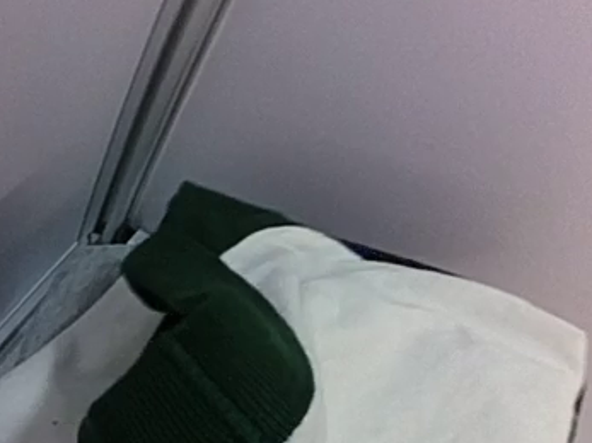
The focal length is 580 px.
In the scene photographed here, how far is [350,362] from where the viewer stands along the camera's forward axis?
217mm

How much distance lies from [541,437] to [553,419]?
11mm

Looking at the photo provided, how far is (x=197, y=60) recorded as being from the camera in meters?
0.368

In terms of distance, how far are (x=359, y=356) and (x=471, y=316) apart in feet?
0.193

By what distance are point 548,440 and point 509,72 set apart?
0.201 m

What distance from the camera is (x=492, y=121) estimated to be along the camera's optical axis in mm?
333

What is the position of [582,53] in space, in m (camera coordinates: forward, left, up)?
(0.292, -0.161, 0.095)

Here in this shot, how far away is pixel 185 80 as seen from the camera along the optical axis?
378 millimetres

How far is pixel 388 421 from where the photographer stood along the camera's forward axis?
204 millimetres

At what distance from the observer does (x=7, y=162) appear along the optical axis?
0.837ft

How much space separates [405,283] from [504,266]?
0.167 meters

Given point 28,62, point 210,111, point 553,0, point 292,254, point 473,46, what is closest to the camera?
point 28,62

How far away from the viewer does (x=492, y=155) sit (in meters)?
0.345

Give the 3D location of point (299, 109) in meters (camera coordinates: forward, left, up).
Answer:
(0.370, -0.003, 0.072)

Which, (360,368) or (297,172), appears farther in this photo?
(297,172)

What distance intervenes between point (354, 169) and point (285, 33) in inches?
3.92

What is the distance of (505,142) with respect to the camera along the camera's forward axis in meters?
0.337

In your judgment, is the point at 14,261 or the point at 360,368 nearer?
the point at 360,368

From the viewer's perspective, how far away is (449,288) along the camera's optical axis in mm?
252

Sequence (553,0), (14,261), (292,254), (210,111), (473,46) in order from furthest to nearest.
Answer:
1. (210,111)
2. (14,261)
3. (473,46)
4. (553,0)
5. (292,254)

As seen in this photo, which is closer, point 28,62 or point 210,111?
point 28,62

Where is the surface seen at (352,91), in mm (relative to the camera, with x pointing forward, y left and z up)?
(352, -35, 80)
